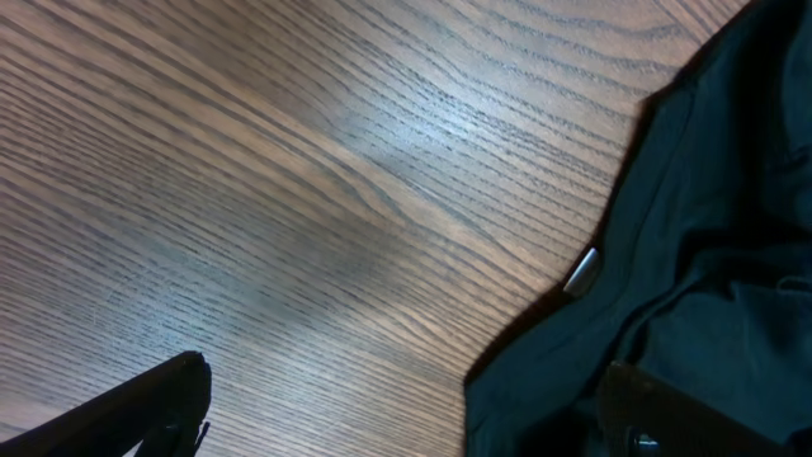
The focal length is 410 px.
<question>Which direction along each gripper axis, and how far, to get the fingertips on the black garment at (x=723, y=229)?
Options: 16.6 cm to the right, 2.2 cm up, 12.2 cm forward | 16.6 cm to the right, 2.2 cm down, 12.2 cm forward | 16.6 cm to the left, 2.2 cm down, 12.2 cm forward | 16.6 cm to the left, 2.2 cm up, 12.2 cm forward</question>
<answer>16.6 cm to the right, 2.2 cm down, 12.2 cm forward</answer>
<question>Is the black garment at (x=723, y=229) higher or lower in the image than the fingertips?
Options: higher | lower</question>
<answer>higher</answer>
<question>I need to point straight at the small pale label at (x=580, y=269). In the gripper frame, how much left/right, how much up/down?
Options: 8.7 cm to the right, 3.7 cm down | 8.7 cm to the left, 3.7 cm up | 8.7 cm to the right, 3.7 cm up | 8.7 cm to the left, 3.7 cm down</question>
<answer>8.7 cm to the right, 3.7 cm down</answer>
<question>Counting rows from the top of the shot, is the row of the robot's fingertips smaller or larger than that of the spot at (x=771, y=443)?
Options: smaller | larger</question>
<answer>smaller</answer>
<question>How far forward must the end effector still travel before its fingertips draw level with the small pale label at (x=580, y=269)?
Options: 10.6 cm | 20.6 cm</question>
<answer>10.6 cm</answer>
